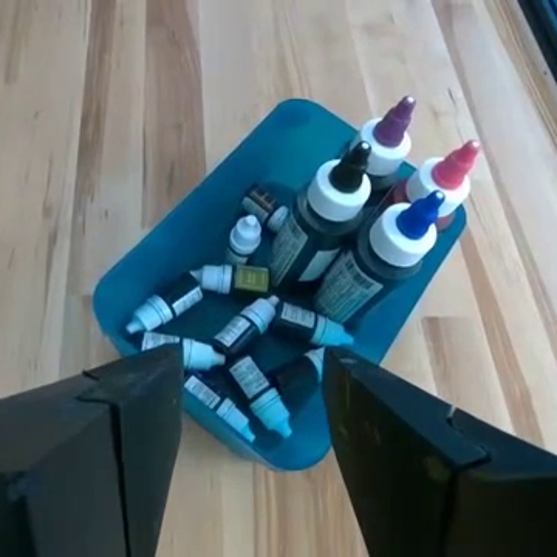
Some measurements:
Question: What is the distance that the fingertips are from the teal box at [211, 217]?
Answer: It's 0.196 meters.

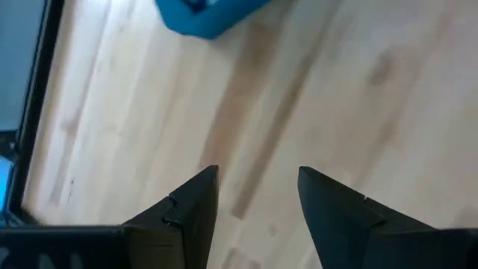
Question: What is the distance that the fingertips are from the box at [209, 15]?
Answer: It's 0.192 meters.

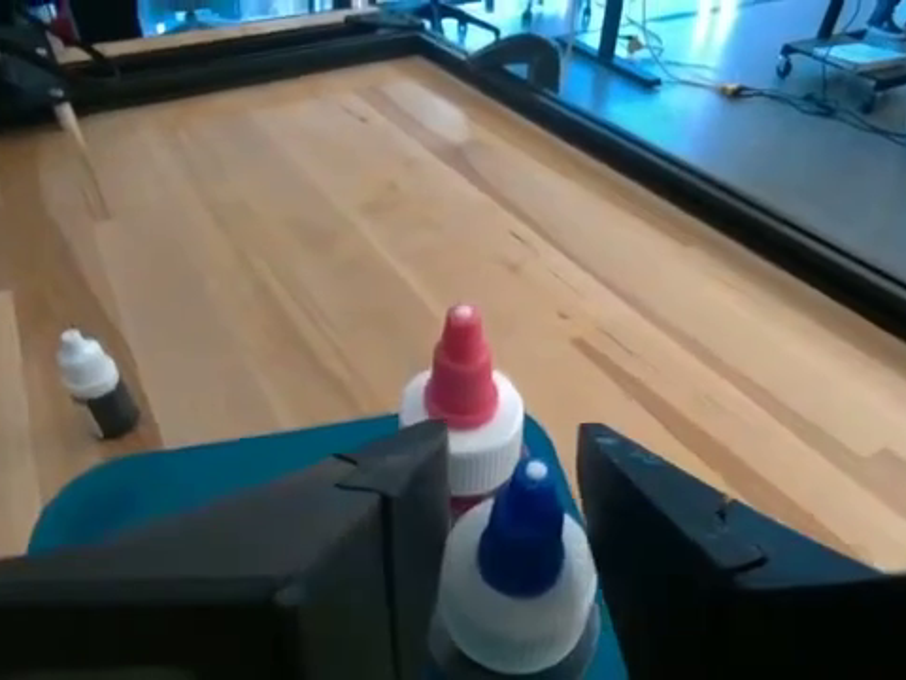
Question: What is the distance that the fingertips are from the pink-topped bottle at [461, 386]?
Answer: It's 0.015 meters.

